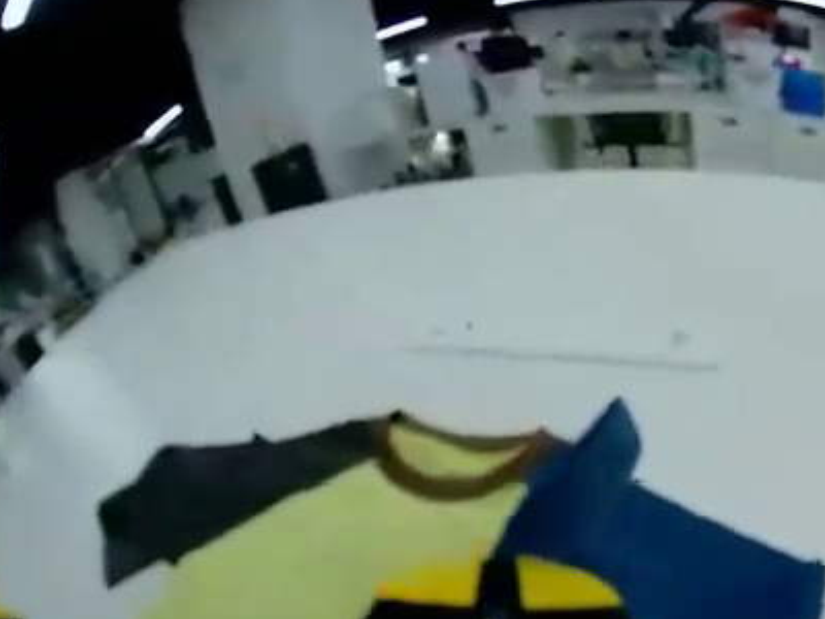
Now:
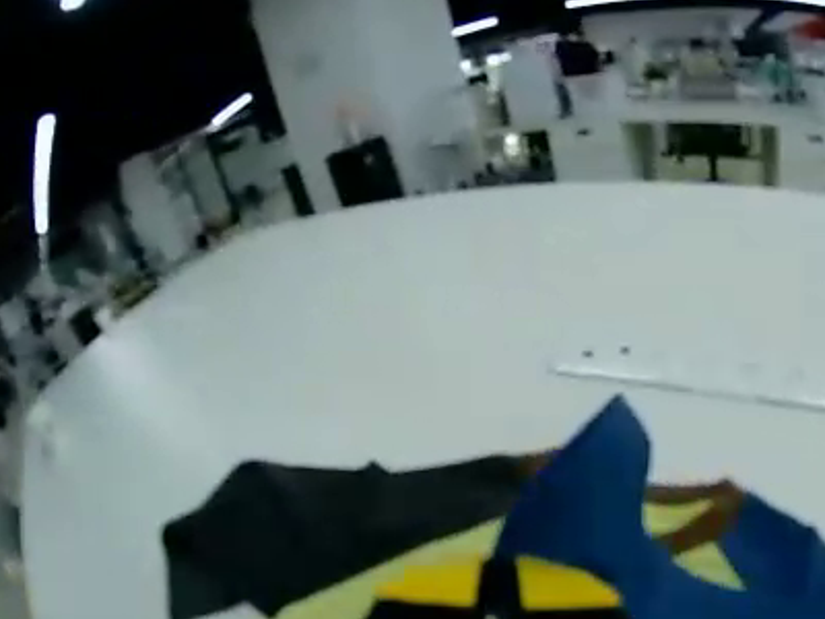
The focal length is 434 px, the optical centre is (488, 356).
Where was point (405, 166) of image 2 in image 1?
[328, 170]
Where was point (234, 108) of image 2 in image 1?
[165, 120]
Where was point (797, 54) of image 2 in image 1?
[727, 43]
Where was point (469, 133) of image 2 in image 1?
[390, 134]
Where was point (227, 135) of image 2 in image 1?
[159, 147]
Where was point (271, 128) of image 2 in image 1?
[200, 140]
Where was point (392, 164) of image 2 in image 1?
[316, 169]
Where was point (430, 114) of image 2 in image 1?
[351, 118]
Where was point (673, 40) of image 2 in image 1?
[600, 33]
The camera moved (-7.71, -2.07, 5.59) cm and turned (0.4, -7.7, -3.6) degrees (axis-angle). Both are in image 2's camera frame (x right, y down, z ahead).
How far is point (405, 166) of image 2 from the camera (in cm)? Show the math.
Same point in image 1: (328, 170)
Lens distortion: too large to triangulate
Estimated depth ≈ 245.3 cm
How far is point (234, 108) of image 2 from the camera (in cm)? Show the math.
Same point in image 1: (165, 120)
Lens distortion: too large to triangulate
Estimated depth ≈ 421.3 cm
